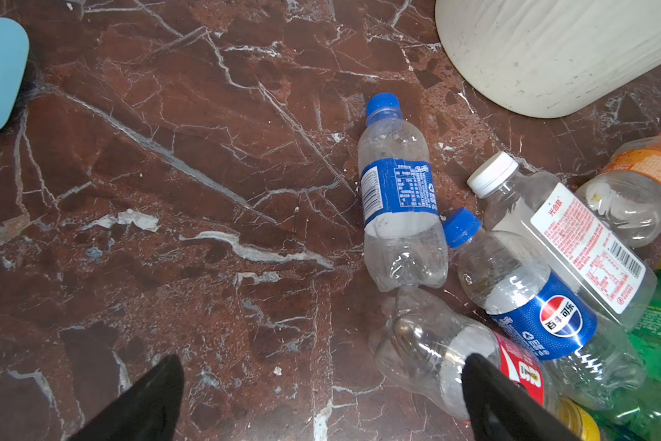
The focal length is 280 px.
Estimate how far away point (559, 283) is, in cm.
20.2
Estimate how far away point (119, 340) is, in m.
0.202
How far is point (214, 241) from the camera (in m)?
0.230
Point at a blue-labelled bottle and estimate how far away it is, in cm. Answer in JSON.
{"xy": [404, 234], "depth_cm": 19.4}
